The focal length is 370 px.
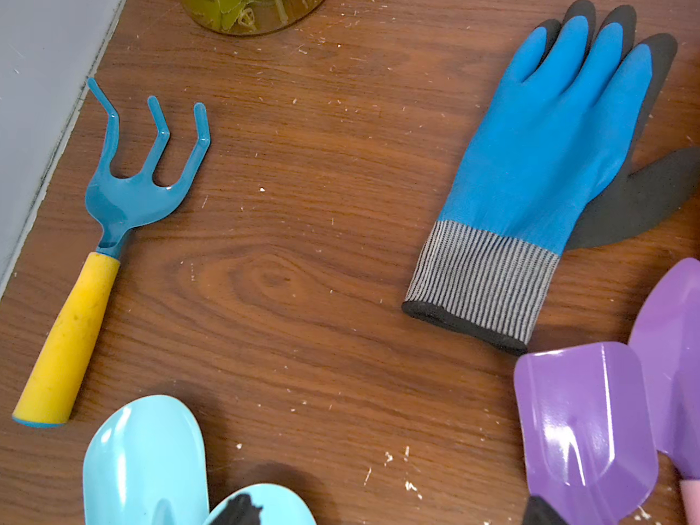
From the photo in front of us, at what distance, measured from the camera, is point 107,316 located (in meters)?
0.27

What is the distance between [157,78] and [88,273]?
0.16 m

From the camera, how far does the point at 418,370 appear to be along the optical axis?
0.22 m

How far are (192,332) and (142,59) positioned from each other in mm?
225

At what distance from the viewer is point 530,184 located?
0.23m

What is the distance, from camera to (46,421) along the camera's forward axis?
231 mm

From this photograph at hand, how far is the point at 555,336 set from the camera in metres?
0.21

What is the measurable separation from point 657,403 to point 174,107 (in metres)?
0.38

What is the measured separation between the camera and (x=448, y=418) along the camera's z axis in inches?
8.18

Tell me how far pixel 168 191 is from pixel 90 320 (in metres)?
0.09

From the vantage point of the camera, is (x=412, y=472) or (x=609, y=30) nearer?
(x=412, y=472)

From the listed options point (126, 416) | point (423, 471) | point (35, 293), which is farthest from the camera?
point (35, 293)

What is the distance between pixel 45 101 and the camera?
33.0cm

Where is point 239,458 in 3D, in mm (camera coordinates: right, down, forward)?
(-65, 111, 221)

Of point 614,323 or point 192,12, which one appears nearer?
point 614,323

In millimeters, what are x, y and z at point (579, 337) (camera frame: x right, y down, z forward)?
(141, 43, 209)

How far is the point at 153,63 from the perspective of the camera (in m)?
0.33

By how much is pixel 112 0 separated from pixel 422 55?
0.914ft

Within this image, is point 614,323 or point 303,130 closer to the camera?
point 614,323

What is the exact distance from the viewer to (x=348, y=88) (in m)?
0.29

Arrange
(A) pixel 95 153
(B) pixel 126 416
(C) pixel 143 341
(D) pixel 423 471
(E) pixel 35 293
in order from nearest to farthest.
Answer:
(D) pixel 423 471 → (B) pixel 126 416 → (C) pixel 143 341 → (E) pixel 35 293 → (A) pixel 95 153

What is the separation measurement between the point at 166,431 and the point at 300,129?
0.21m

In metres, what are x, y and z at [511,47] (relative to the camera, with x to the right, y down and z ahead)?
(0.125, -0.153, 0.282)
